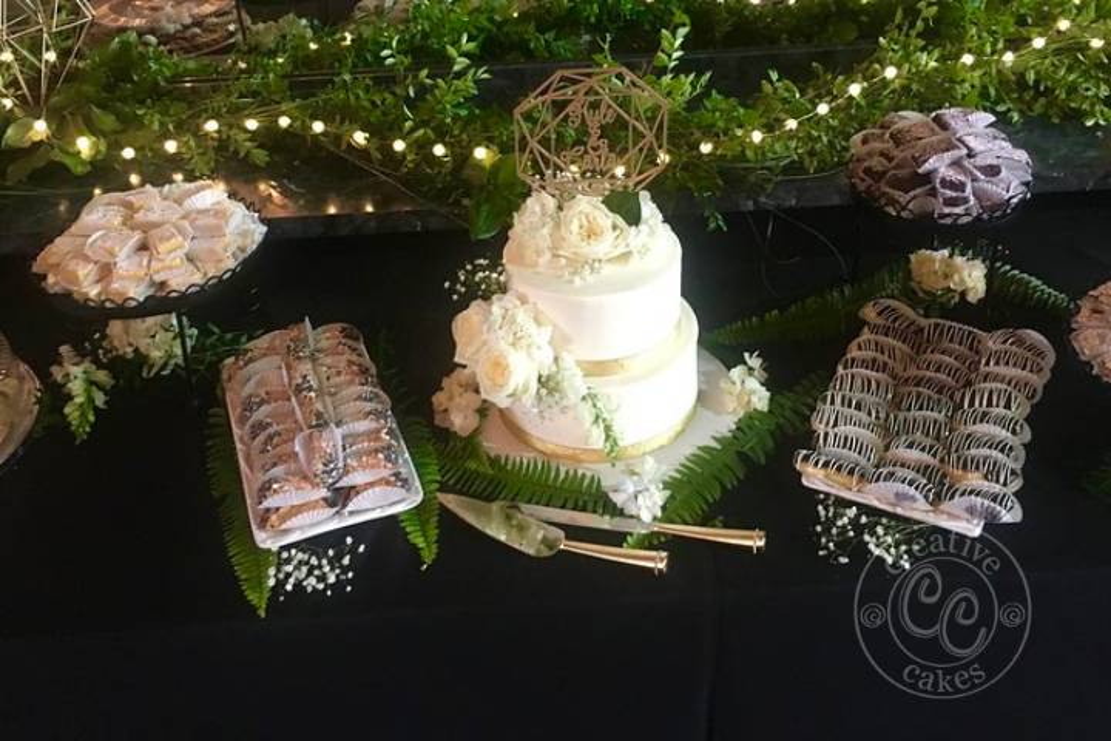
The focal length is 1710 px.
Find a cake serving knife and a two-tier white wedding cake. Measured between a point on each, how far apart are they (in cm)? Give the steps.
Cake serving knife: pixel (642, 525), depth ≈ 199.3 cm
Two-tier white wedding cake: pixel (582, 334), depth ≈ 197.9 cm
Gap across the image ≈ 23.3 cm
Depth gap = 199.3 − 197.9 = 1.4 cm
Straight-line distance = √(gap across the image² + depth gap²) = √(23.3² + 1.4²) = 23.3 cm
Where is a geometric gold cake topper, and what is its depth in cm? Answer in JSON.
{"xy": [591, 133], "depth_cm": 197.4}
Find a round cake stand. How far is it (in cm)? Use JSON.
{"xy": [664, 456], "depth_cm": 208.4}
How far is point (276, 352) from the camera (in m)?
2.168
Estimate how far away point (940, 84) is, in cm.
241.7
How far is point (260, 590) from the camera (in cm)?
193.6
